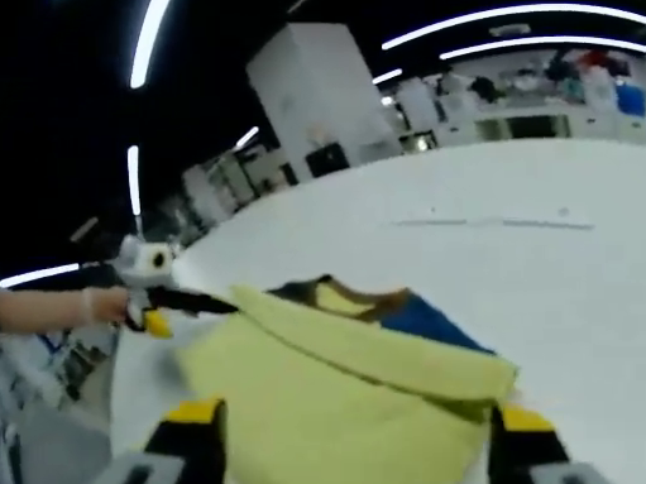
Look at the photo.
<question>Looking at this photo, what's the depth of point [317, 157]? Answer in inches. Answer in JSON.</question>
<answer>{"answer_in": 105.8}</answer>
<question>Determine whether point [200, 345] is positioned at a distance of less than 30 inches from the camera. Answer in JSON.</question>
<answer>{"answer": true}</answer>
<question>Depth reading at point [424, 130]? Answer in inches. Answer in JSON.</question>
<answer>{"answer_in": 83.5}</answer>
<question>What's the spatial distance between point [424, 130] and point [200, 345]? Answer in inches. Answer in JSON.</question>
<answer>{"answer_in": 93.8}</answer>
<question>How much distance lies between point [317, 157] and point [420, 199], point to point? Answer in inches. Answer in JSON.</question>
<answer>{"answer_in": 93.2}</answer>
